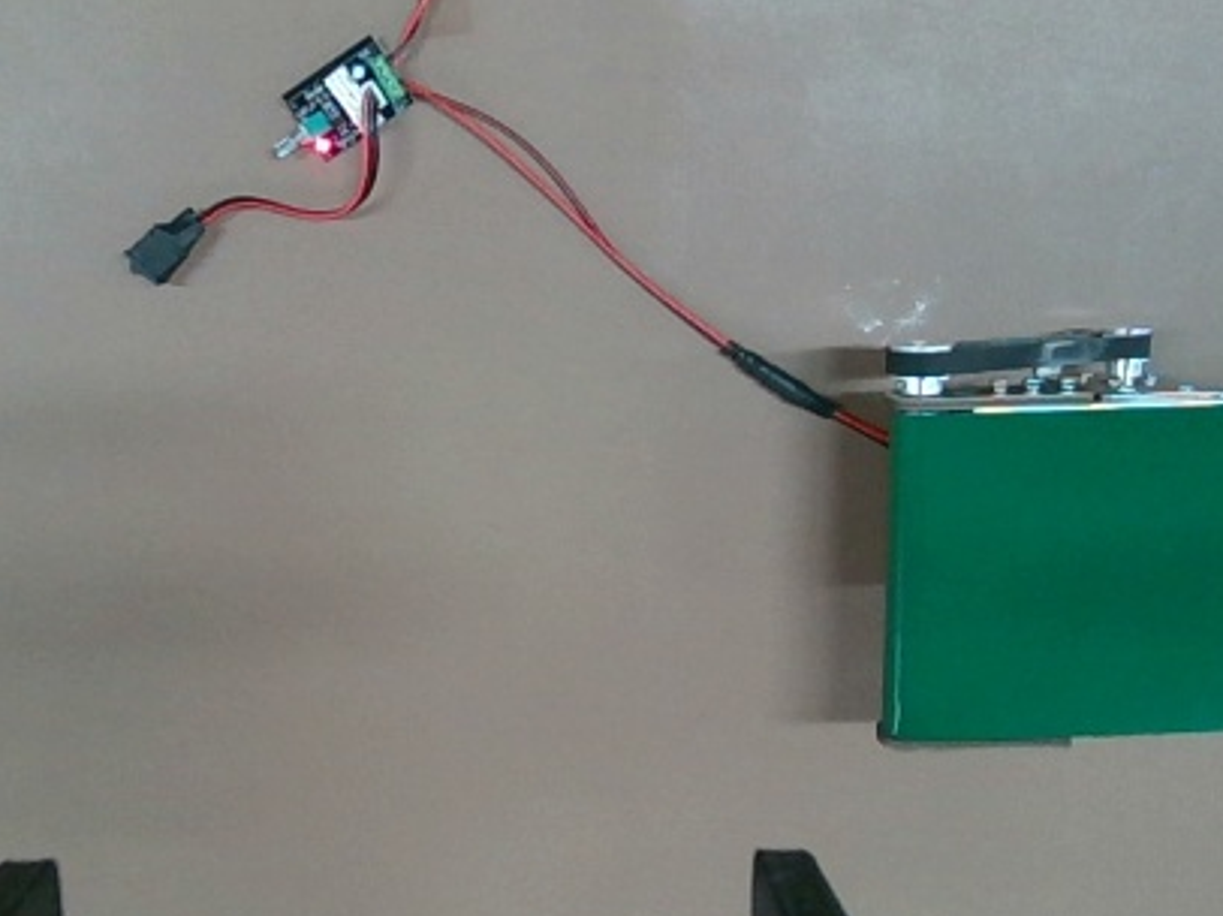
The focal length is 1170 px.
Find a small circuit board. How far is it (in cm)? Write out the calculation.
Pixel: (353, 88)
Endpoints: (278, 145), (393, 68)
Span in pixels = sqrt((393 - 278)^2 + (145 - 68)^2) = 138 px
Real span ≈ 6.3 cm
Depth = focal length * real span / span in pixels = 1170 * 6.3 / 138 = 53.4 cm
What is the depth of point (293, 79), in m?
0.529
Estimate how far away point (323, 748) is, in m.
0.597
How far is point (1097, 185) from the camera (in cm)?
53.0
